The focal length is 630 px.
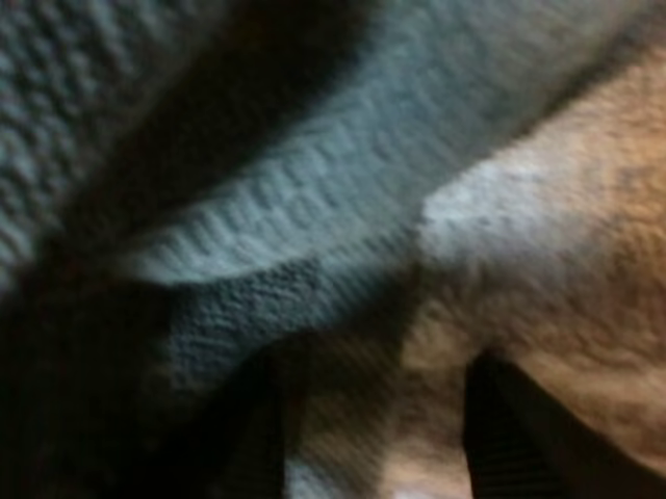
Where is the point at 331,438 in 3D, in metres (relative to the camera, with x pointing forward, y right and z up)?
(0.131, -0.002, -0.037)

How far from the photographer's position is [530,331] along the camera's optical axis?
0.112m

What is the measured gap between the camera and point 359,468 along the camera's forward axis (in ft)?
0.431

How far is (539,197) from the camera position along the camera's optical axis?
0.349 feet

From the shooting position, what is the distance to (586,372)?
10.9cm

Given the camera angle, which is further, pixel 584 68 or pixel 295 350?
pixel 295 350

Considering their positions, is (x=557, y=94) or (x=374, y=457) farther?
(x=374, y=457)

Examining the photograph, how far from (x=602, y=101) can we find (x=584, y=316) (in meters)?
0.035

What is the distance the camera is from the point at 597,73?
3.86 inches

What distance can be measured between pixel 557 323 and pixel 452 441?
3.2 cm

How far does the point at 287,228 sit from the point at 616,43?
0.187ft

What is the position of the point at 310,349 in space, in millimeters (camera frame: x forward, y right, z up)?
(125, -6, -18)

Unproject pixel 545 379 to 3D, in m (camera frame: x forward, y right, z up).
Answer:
(0.112, 0.036, -0.021)

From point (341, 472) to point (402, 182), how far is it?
0.210 ft

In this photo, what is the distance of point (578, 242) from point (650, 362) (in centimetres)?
2.3

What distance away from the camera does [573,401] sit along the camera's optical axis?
11.1 cm

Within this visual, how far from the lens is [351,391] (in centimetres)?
12.8

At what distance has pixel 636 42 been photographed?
9.5 cm

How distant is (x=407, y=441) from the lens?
0.128 m

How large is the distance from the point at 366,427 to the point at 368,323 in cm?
2.3
